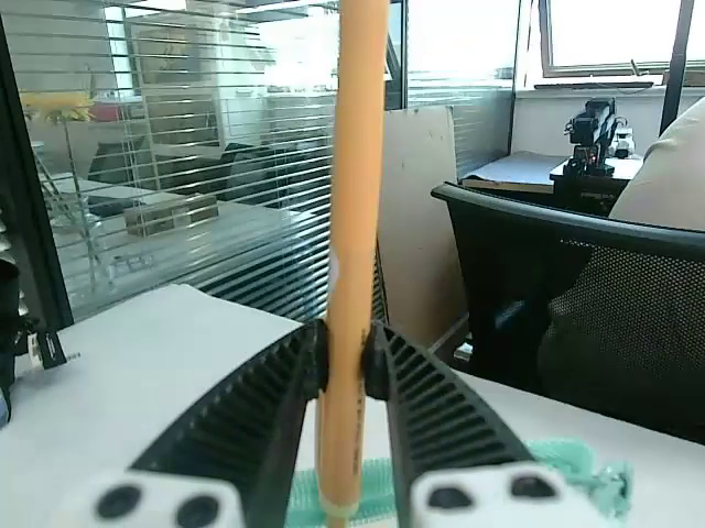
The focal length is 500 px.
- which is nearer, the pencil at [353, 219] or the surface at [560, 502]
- The surface at [560, 502]
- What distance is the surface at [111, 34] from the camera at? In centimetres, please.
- Approximately 71.2 centimetres
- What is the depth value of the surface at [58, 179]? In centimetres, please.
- Approximately 68.9 centimetres
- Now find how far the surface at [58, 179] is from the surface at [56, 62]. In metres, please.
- Approximately 0.155 metres
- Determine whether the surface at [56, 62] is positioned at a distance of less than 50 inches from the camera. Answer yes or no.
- Yes
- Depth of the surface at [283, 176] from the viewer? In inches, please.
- Approximately 41.4 inches
